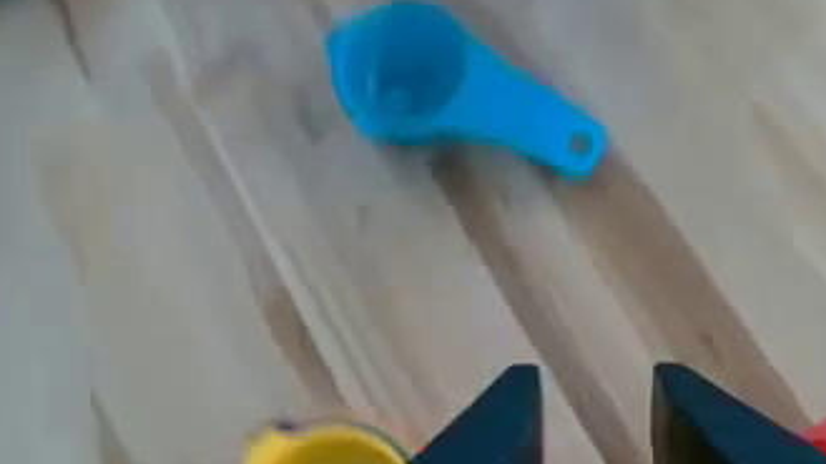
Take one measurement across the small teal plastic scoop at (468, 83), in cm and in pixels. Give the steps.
True size ≈ 12.0 cm
Endpoints: (329, 57), (573, 104)
Size in pixels = √((573 − 329)² + (104 − 57)²) = 248 px
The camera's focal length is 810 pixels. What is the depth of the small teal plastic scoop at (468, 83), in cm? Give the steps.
Depth = focal length × true size / size in pixels = 810 × 12.0 / 248 = 39.2 cm
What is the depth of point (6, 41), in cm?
44.7
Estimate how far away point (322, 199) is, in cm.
40.9
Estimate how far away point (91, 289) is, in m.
0.40
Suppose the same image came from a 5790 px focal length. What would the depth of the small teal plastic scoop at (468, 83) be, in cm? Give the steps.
Depth = focal length × true size / size in pixels = 5790 × 12.0 / 248 = 280.2 cm
